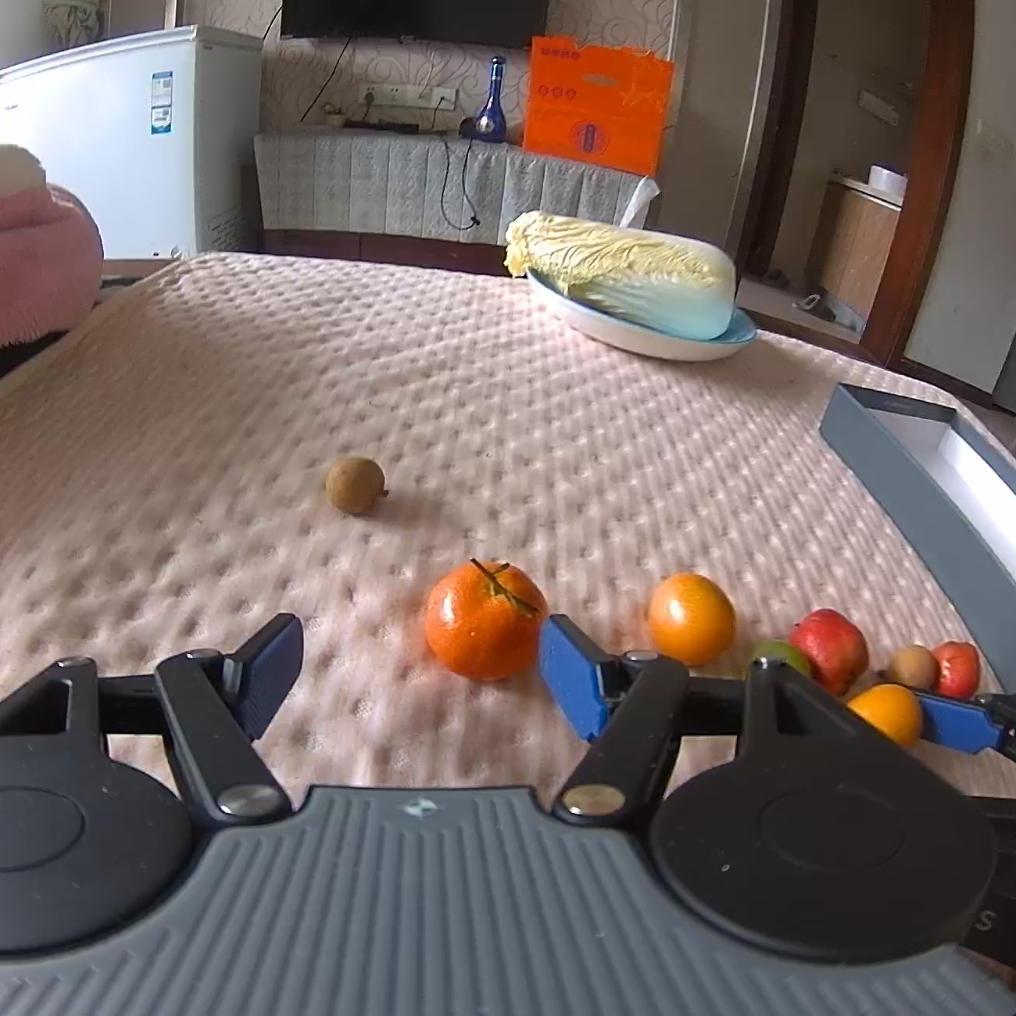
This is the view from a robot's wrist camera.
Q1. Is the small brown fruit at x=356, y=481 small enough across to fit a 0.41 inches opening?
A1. no

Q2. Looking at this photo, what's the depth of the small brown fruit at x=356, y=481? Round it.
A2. In this image, the depth of the small brown fruit at x=356, y=481 is roughly 24 centimetres.

